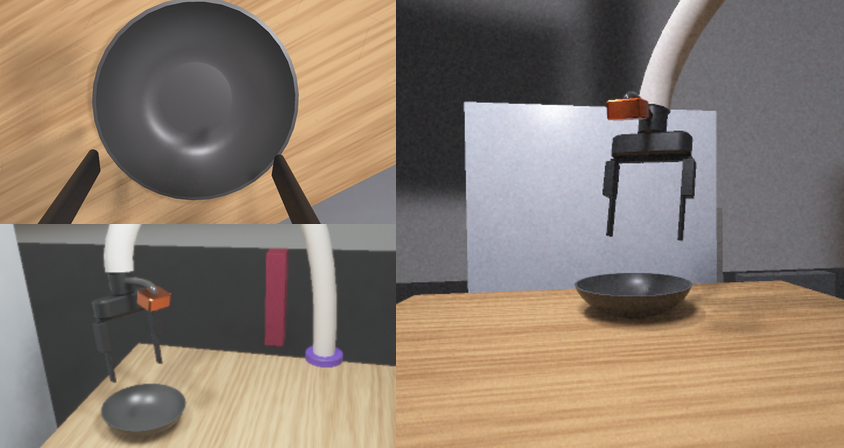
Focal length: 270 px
What's the depth of the bowl at column 195, row 98 in this frame? Reply in plain English.
=> Depth: 26.1 cm.
Let me know the depth of the point at column 279, row 52. Reply in plain English.
=> Roughly 22.2 cm from the viewpoint.
So how far away from us is the point at column 93, row 132 in this picture? Reply in plain English.
=> Roughly 26.7 cm.
